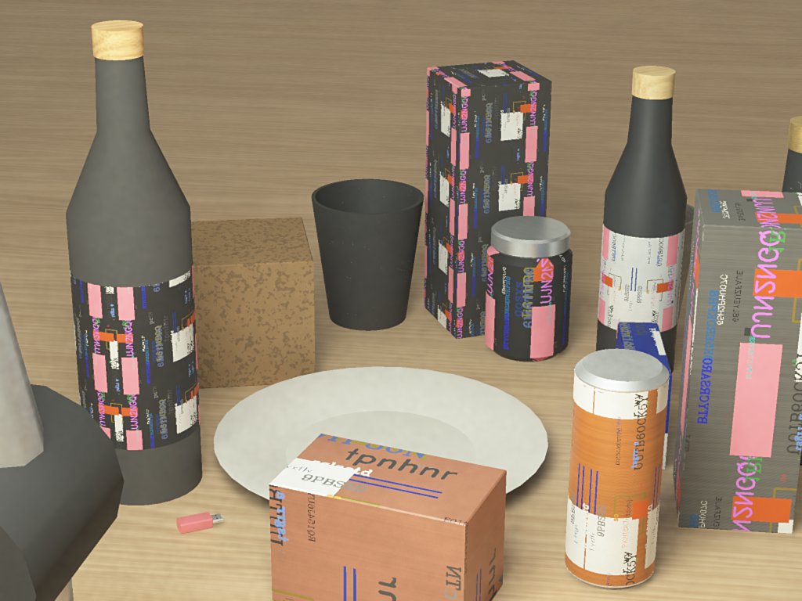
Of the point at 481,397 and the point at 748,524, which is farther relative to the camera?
the point at 481,397

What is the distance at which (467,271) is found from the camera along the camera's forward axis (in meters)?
1.25

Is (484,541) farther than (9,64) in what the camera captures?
No

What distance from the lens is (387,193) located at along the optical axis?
131.3cm

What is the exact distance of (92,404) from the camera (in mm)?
1003

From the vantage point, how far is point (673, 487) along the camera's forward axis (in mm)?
1046

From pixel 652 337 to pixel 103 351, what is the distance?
0.37 metres

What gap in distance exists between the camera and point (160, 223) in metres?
0.96

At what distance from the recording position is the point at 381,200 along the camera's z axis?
1.32 metres

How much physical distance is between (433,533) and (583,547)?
0.11 meters

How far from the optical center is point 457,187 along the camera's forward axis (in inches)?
48.18

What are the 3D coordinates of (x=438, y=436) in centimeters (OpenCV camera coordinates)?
(2.6, 9.4, 110.3)

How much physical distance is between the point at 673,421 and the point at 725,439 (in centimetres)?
16.5

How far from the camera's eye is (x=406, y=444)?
1092 mm

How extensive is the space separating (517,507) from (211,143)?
0.86 meters

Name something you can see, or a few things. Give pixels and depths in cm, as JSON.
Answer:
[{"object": "box", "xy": [742, 364], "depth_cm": 95.2}]

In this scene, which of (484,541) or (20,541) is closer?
(20,541)

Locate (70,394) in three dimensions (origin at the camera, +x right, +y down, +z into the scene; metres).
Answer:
(-0.242, 0.069, 1.171)
